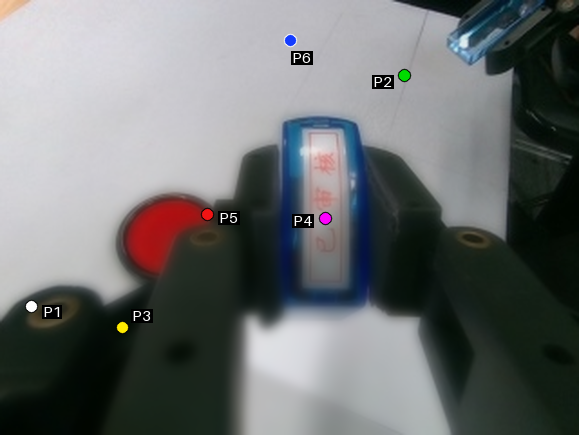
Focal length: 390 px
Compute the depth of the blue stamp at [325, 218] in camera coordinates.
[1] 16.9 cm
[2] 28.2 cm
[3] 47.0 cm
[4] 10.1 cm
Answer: [4]
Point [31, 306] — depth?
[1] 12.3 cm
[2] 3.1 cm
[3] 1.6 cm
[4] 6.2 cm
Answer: [4]
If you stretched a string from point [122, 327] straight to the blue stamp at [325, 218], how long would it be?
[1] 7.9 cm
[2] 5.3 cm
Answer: [2]
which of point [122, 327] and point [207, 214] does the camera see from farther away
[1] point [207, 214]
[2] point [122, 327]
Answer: [1]
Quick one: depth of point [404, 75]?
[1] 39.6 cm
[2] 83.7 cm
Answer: [1]
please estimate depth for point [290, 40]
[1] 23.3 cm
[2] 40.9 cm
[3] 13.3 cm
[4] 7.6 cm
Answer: [2]
